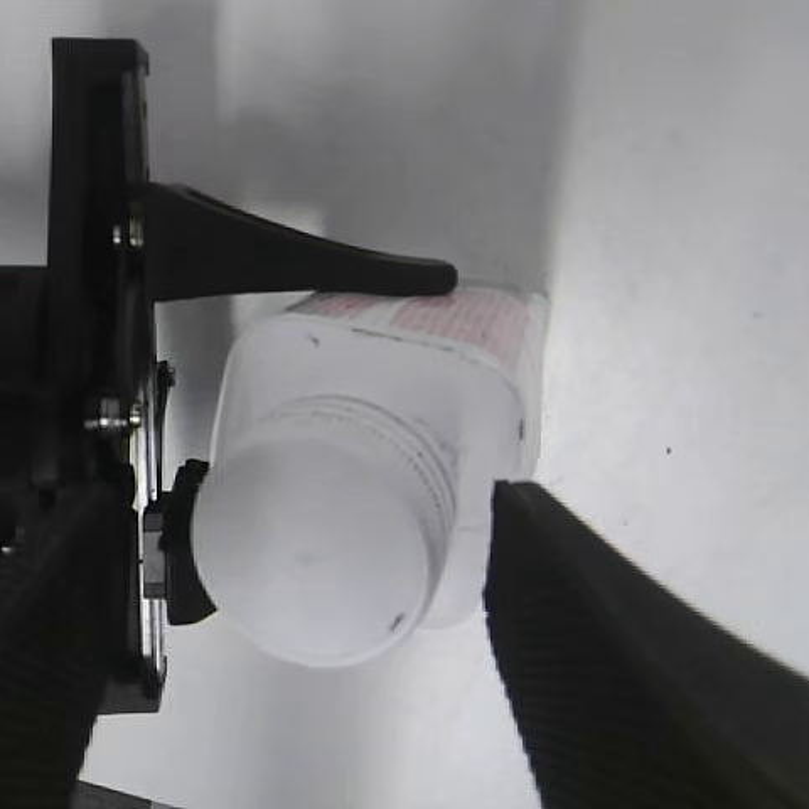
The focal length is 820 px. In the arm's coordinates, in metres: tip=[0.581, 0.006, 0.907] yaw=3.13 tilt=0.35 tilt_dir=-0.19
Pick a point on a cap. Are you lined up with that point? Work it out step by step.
Cap: pixel (317, 548)
Spot straight below the gripper: (307, 541)
Offset right in the picture: about 0.001 m
Offset up in the picture: about -0.001 m
Picture right, in the arm's axes = (cos(yaw), sin(yaw)) = (cos(3.13), sin(3.13)) = (-1.000, 0.012)
Picture up, in the arm's axes = (-sin(yaw), cos(yaw)) = (-0.012, -1.000)
Move = offset right * picture right + offset up * picture up = 0.001 * (-1.000, 0.012) + (-0.001) * (-0.012, -1.000) = (-0.001, 0.001) m
New position = tip + move = (0.581, 0.006) + (-0.001, 0.001) = (0.580, 0.007) m
Length of the move = sqrt((-0.001)^2 + 0.001^2) = 0.001 m
Lined up (within 0.02 m)? 0.001 < 0.02, so yes
